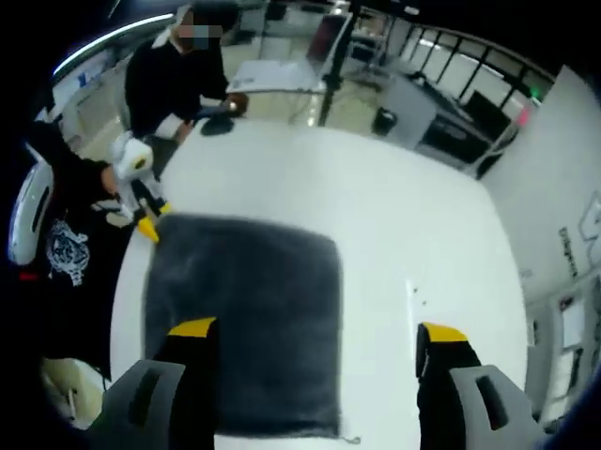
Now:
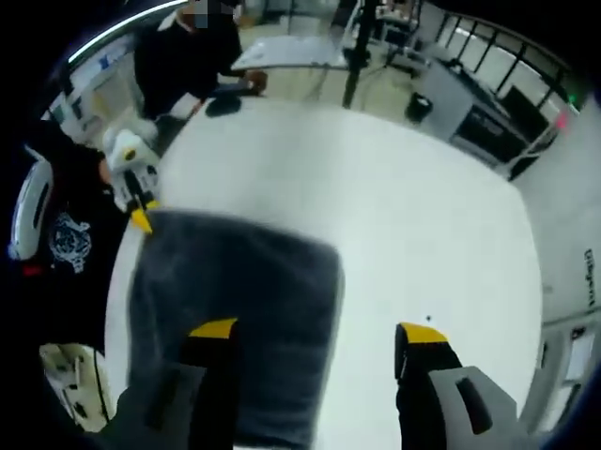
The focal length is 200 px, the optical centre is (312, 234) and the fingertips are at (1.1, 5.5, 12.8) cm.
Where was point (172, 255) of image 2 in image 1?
[187, 254]
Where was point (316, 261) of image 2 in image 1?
[317, 251]
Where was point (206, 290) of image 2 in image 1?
[224, 284]
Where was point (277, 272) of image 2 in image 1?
[286, 262]
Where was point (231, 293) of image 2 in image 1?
[247, 285]
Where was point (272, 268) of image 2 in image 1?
[281, 259]
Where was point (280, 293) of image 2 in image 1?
[290, 281]
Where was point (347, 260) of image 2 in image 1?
[343, 249]
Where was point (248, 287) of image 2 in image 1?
[262, 278]
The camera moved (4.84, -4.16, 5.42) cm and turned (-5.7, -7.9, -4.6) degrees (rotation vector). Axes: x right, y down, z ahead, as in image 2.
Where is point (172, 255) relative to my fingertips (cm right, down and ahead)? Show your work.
Same point in image 1: (187, 254)
Lens distortion: too large to triangulate
Depth by eye ≈ 25.5 cm
Right of the camera ≈ -22.0 cm
Down from the camera ≈ 3.3 cm
From the fingertips = (right, down, depth) − fingertips = (-22.0, 3.3, 25.5) − (1.1, 5.5, 12.8) = (-23.1, -2.2, 12.7) cm
Between the fingers? no
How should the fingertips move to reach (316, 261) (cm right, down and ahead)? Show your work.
Same point in image 1: (317, 251)
Lens distortion: small
Corrected for the turn = (317, 251) rotated by (5.7, 7.9, 4.6) degrees = (344, 233)
Parallax in x = 344 − 316 = 28 px
Pixels from centre = 344 − 312 = 32 px
Depth = (focal length × move right − pixels from centre × move ahead) ÷ parallax = (200 × 4.84 − 32 × 5.42) ÷ 28 = (968 − 173.44) ÷ 28 = 794.56 ÷ 28 = 28.4 cm
Right of the camera = (x − centre x) × depth ÷ focal length = (316 − 312) × 28.4 ÷ 200 = 0.6 cm
Down from the camera = (y − centre y) × depth ÷ focal length = (261 − 234) × 28.4 ÷ 200 = 3.8 cm
From the fingertips = (right, down, depth) − fingertips = (0.6, 3.8, 28.4) − (1.1, 5.5, 12.8) = (-0.5, -1.7, 15.6) cm
Between the fingers? no
